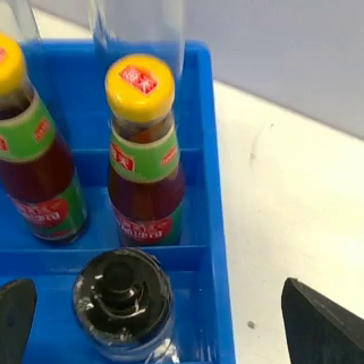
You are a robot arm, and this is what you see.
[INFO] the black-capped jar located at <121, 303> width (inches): 2
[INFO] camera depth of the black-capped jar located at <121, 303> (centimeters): 24
